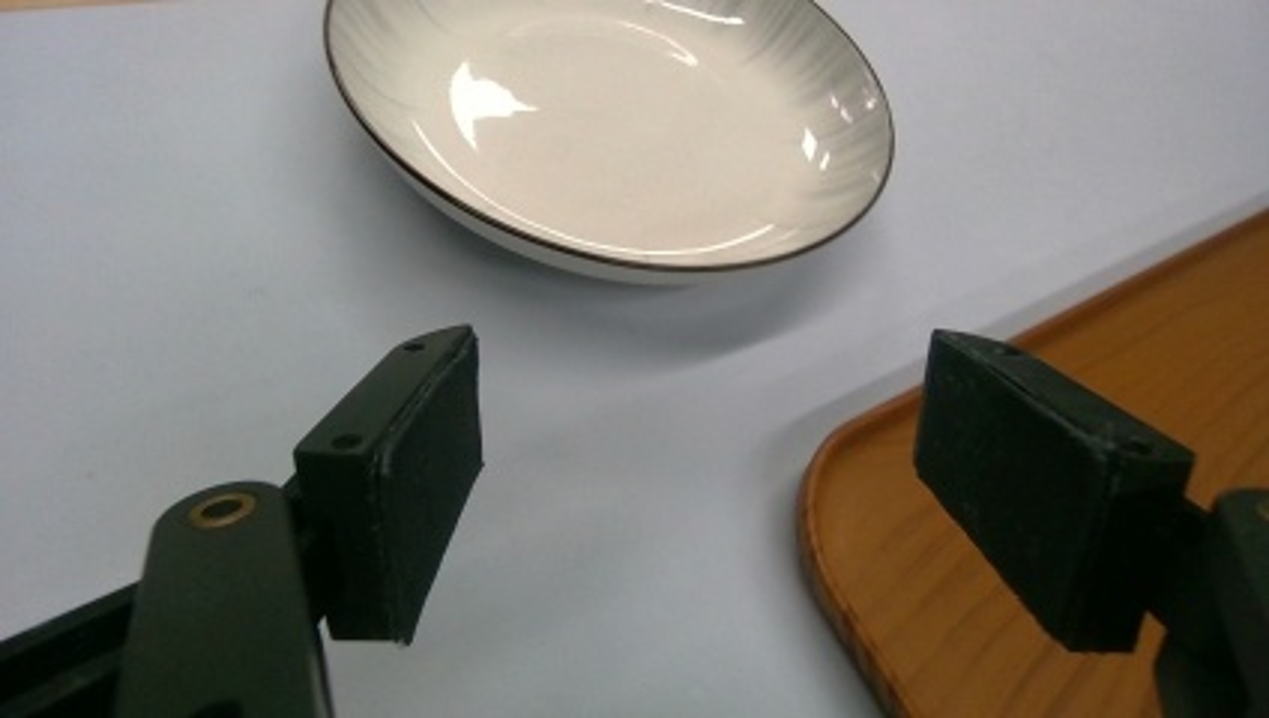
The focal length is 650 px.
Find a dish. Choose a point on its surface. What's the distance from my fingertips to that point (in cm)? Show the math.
Where the fingertips would meet: at (692, 370), depth ~ 11.2 cm
Dish: at (609, 127), depth ~ 22.8 cm
Ahead = object depth - fingertip depth = 22.8 - 11.2 = 11.6 cm
Right of the fingertips ~ -1.9 cm
Down from the fingertips ~ -8.4 cm
Total distance = sqrt(ahead**2 + right**2 + down**2) = sqrt(11.6**2 + (-1.9)**2 + (-8.4)**2) = 14.4 cm
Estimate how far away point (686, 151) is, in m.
0.23
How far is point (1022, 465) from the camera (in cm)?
8.1
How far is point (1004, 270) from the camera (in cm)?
24.1
